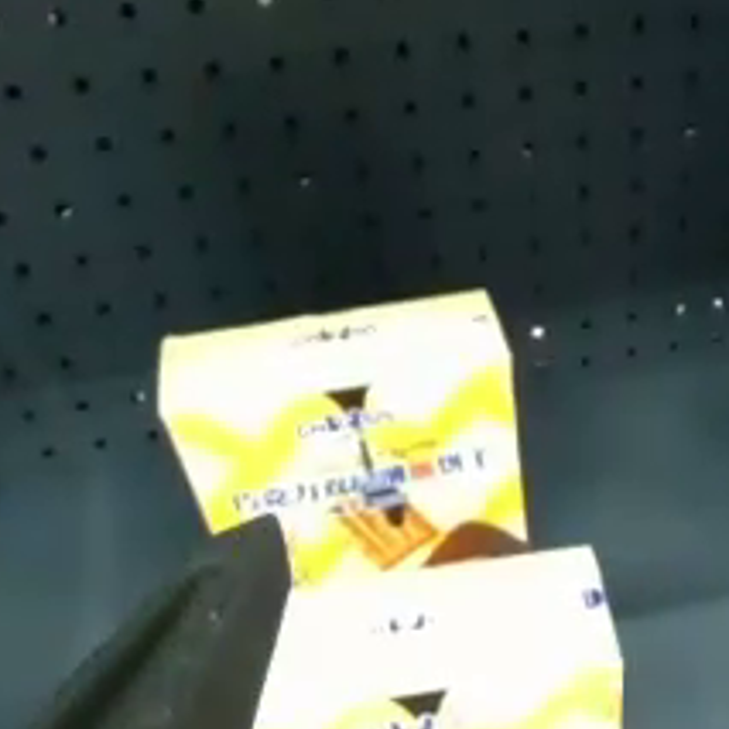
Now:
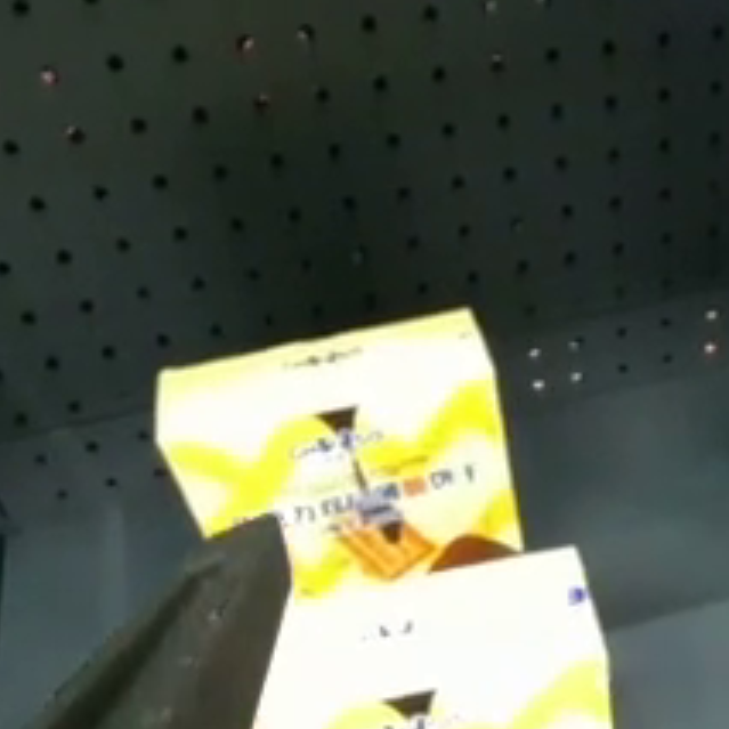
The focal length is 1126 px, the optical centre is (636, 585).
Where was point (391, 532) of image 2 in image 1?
[395, 515]
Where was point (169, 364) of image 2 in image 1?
[173, 331]
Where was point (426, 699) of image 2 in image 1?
[435, 699]
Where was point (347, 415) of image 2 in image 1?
[357, 394]
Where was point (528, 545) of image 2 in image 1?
[535, 536]
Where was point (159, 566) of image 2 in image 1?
[149, 532]
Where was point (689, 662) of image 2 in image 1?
[689, 659]
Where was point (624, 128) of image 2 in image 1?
[648, 108]
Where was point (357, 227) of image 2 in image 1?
[368, 195]
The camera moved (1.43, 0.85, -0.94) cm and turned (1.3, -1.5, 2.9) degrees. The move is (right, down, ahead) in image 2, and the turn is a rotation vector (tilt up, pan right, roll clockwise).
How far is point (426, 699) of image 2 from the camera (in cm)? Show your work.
Same point in image 1: (435, 699)
Lens distortion: small
Without the rotation = (435, 699) rotated by (-1.3, 1.5, -2.9) degrees = (471, 734)
Parallax in x = 471 - 426 = 45 px
Pixels from centre = 471 - 636 = -165 px
Depth = (focal length * move right - pixels from centre * move ahead) / parallax = (1126 * 1.43 - (-165) * (-0.94)) / 45 = (1610.18 - 155.1) / 45 = 1455.08 / 45 = 32.3 cm
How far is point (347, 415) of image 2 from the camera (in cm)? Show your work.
Same point in image 1: (357, 394)
Lens distortion: small
Without the rotation = (357, 394) rotated by (-1.3, 1.5, -2.9) degrees = (380, 435)
Parallax in x = 380 - 347 = 33 px
Pixels from centre = 380 - 636 = -256 px
Depth = (focal length * move right - pixels from centre * move ahead) / parallax = (1126 * 1.43 - (-256) * (-0.94)) / 33 = (1610.18 - 240.64) / 33 = 1369.54 / 33 = 41.5 cm
